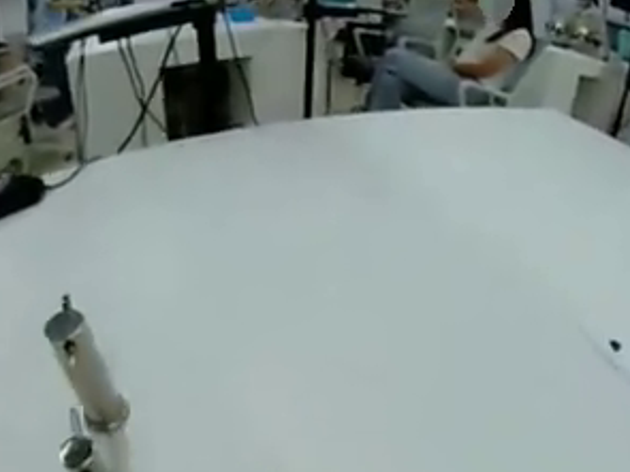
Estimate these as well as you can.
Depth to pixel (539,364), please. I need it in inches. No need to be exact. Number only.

10

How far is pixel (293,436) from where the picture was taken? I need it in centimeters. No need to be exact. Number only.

20

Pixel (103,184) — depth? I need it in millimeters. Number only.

441

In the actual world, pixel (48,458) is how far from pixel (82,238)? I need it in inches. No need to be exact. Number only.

8

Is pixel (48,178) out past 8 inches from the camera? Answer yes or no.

Yes

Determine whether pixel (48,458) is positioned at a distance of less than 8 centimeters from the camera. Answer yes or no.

No

